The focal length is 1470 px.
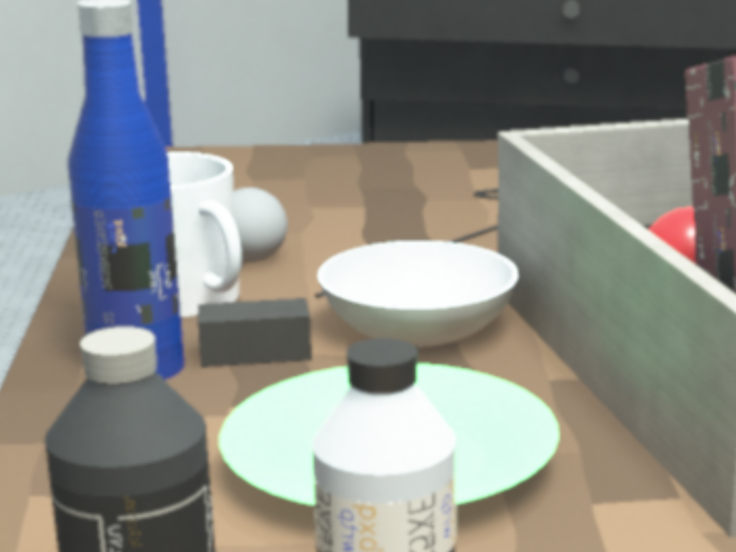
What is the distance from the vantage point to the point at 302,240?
3.953ft

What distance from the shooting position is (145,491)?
2.059 feet

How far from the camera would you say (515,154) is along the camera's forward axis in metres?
1.013

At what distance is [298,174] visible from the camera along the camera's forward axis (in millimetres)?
1388

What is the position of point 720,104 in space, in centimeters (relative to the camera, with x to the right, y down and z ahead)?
(18.6, -9.1, 77.1)

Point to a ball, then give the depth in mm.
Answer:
[259,224], 1125 mm

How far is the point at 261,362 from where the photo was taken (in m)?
0.966

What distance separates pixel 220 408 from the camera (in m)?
0.905

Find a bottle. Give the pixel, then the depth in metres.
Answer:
[385, 513], 0.616 metres

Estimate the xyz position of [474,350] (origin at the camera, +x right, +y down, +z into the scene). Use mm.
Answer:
(71, 50, 981)

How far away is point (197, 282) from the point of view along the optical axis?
3.434ft

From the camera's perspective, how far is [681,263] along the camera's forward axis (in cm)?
77.7
